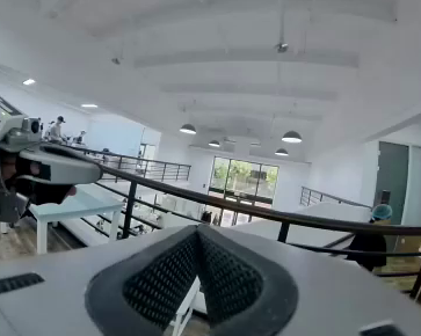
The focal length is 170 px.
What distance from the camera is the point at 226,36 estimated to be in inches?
118.03

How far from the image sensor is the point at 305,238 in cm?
260.5

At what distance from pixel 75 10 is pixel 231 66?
3.90m

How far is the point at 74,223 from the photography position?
6.639 feet

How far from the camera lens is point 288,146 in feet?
23.14

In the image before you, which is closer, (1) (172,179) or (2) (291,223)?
(2) (291,223)

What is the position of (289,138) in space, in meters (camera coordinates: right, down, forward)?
(2.204, -0.778, 4.622)

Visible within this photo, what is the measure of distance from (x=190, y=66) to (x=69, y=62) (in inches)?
135.28

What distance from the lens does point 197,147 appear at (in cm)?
770.1

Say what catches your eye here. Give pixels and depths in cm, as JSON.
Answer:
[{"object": "dark railing", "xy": [289, 216], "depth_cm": 129.6}]

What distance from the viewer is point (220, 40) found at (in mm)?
3117

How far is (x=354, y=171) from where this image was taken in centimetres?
353.7

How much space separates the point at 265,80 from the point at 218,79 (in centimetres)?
134.3

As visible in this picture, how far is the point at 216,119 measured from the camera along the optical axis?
6966 millimetres

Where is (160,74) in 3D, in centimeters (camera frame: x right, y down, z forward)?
(-153.4, -287.9, 476.9)

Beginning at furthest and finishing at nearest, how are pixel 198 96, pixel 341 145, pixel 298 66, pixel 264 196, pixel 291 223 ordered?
1. pixel 264 196
2. pixel 198 96
3. pixel 341 145
4. pixel 298 66
5. pixel 291 223

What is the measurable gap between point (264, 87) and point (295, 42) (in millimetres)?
1850

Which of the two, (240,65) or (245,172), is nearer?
(240,65)
